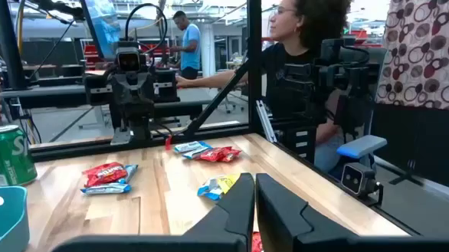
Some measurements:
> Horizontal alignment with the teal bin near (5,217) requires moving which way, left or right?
left
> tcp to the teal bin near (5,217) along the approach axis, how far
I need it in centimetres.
20.0 cm
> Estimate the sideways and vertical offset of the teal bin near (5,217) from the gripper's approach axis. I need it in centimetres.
34.0 cm left, 17.2 cm down
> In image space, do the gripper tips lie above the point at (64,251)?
yes
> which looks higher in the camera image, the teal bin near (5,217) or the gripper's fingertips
the gripper's fingertips
